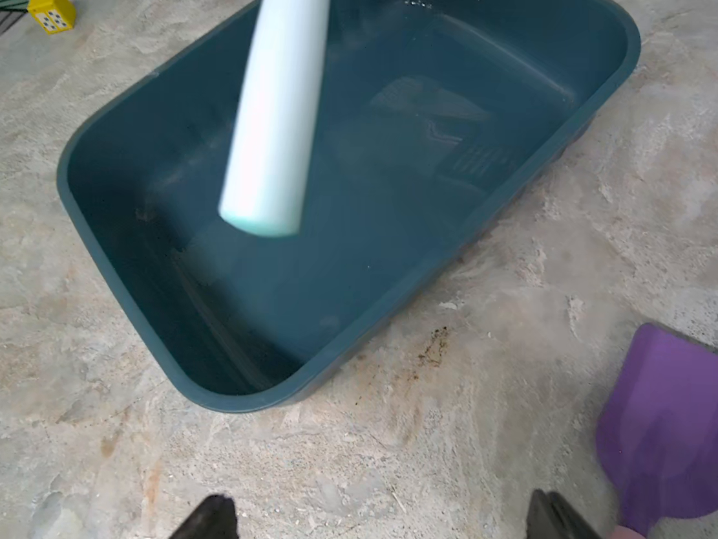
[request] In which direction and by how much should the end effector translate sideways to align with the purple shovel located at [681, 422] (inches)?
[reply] Right: 6.5 inches.
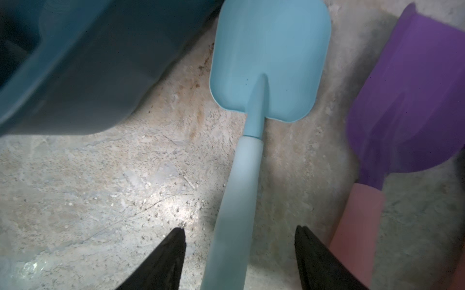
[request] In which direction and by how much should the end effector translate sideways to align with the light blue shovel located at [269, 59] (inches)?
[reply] Right: 0.9 inches.
